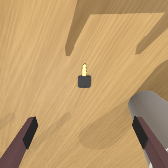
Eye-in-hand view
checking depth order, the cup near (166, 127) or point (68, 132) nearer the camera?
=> The cup near (166, 127)
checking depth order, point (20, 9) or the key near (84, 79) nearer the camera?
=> Point (20, 9)
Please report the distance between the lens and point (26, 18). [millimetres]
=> Around 146 millimetres
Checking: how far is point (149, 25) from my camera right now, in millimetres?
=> Around 152 millimetres
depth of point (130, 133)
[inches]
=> Around 10.2 inches
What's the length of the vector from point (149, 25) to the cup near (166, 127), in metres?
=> Around 0.127 metres
